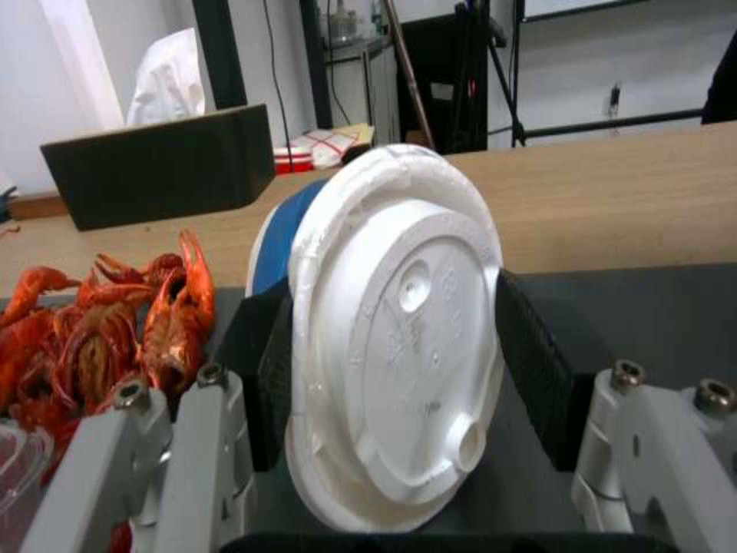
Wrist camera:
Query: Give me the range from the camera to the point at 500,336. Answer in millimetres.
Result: 124 mm from the camera.
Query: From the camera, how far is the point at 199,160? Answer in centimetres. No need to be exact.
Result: Its depth is about 40 cm.
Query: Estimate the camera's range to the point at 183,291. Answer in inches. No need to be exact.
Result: The camera is 9 in from the point at 183,291.
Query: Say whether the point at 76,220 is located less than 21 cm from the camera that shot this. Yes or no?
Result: No.
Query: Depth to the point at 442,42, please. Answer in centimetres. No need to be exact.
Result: Depth: 213 cm.
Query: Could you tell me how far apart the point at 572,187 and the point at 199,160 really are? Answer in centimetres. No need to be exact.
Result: My estimate is 37 cm.
